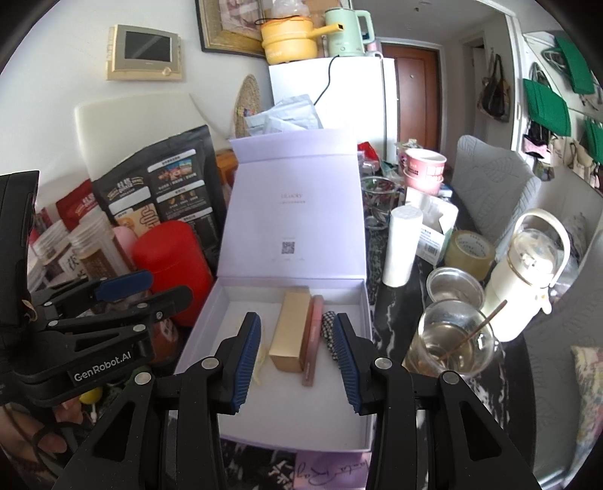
Taking depth into account, what's the distance between the spot at (x=418, y=196) and the spot at (x=247, y=186)? A rough figure will do. Write numbers in words.
=> Thirty-two centimetres
Taking depth into account, what's the distance between the spot at (x=435, y=376) and the spot at (x=221, y=227)? A rough figure will do. Write numbers in words.
=> Thirty-eight centimetres
Taking depth into account, what's the distance between the spot at (x=117, y=292) and the spot at (x=369, y=80)? A rough figure will do. Write numbers in words.
=> Ninety-eight centimetres
camera to the spot at (x=247, y=186) distance pls
A rough figure will do. Write numbers in words.
=> Thirty-nine centimetres
Which one is closer up, the spot at (x=117, y=292) or the spot at (x=369, y=80)?
=> The spot at (x=117, y=292)
